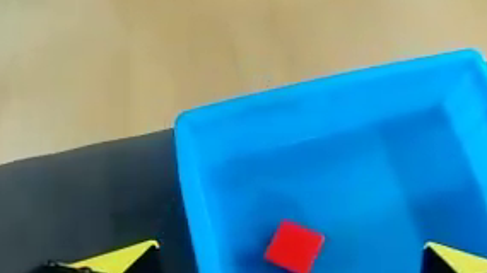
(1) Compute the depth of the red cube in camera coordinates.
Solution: 21.7cm
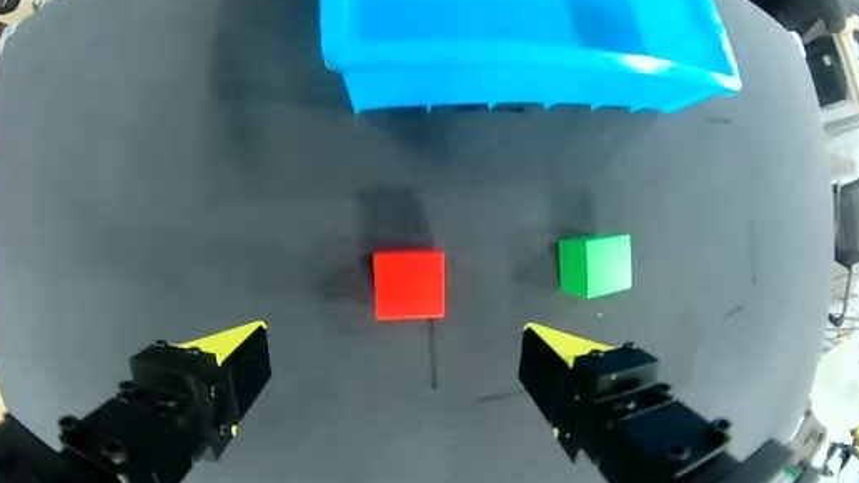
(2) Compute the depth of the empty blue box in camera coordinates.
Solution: 12.1cm
